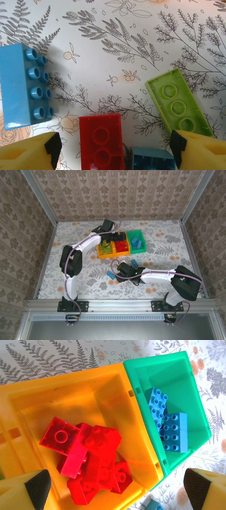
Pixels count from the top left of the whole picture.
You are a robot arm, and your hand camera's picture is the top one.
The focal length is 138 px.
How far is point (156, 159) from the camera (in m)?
0.11
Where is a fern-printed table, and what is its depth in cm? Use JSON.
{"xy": [116, 42], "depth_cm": 13.8}
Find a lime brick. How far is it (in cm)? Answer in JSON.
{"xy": [178, 104], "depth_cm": 11.9}
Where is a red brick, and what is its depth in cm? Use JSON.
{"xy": [100, 141], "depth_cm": 10.4}
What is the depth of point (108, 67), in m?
0.14
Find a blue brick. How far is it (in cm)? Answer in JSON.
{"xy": [25, 87], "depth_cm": 10.1}
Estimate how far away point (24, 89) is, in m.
0.10
